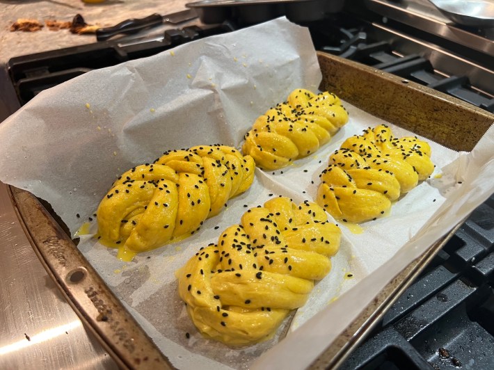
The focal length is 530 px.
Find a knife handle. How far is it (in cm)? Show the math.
Location: (129, 26)
Opposite edges: (96, 35), (162, 17)
Apparent size = √((162 − 96)² + (35 − 17)²) = 68 px
True size ≈ 9.9 cm
Distance from the camera = focal length × true size ÷ apparent size = 530 × 9.9 ÷ 68 = 77.2 cm
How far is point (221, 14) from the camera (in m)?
0.730
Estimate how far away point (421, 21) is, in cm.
72.7
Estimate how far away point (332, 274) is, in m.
0.480
